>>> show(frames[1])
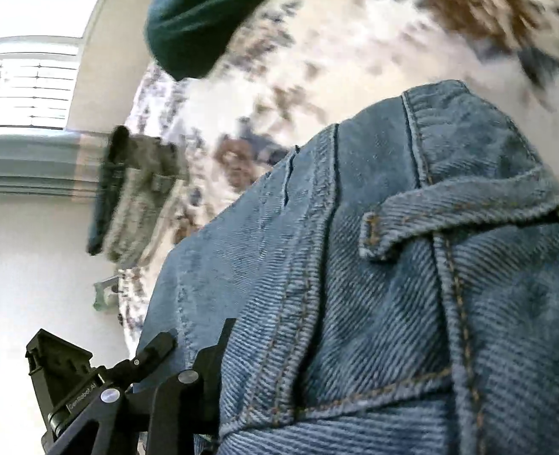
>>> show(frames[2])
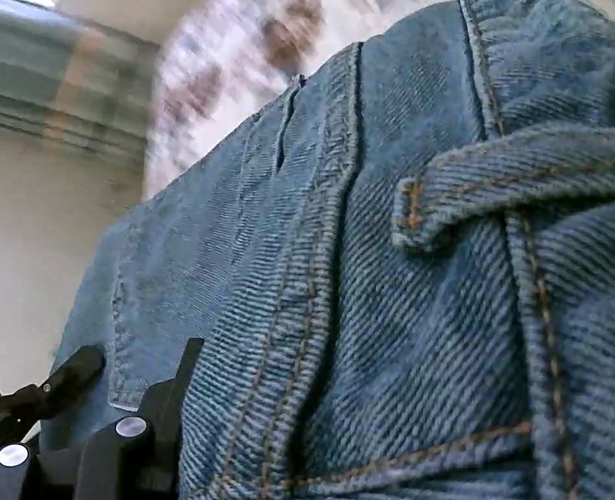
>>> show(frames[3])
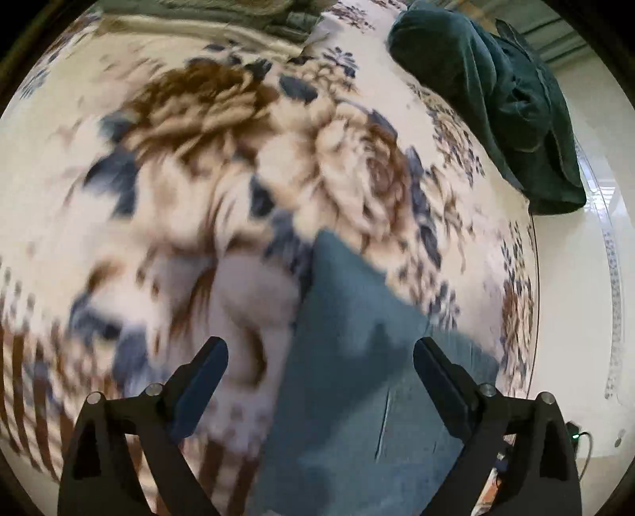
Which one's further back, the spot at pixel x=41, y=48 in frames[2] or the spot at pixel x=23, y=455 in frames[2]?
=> Probably the spot at pixel x=41, y=48 in frames[2].
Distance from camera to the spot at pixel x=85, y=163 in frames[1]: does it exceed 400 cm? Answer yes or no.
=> No
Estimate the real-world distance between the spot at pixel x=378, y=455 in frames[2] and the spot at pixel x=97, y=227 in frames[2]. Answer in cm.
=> 202.5 cm or so.
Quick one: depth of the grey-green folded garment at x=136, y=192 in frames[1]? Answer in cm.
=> 59.4 cm, roughly.
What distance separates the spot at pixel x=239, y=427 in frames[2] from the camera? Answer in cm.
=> About 6.0 cm from the camera.
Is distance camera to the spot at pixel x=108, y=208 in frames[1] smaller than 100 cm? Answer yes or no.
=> Yes
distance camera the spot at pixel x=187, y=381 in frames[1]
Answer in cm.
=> Close to 6.9 cm.
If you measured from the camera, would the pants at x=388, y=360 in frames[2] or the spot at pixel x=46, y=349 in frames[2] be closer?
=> The pants at x=388, y=360 in frames[2], I think.
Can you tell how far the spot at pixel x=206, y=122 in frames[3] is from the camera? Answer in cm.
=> Around 15.2 cm.
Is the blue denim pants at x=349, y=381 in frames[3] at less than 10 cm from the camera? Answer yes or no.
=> No
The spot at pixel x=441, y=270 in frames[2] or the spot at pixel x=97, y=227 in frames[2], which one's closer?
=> The spot at pixel x=441, y=270 in frames[2] is nearer.
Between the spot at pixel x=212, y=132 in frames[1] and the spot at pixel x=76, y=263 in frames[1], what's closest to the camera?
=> the spot at pixel x=212, y=132 in frames[1]
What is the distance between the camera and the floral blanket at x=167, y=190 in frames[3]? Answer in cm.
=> I'd say 13.2 cm.
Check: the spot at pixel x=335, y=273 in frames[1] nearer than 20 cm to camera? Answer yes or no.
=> Yes
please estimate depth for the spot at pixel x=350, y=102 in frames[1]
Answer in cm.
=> Its depth is about 29.9 cm.
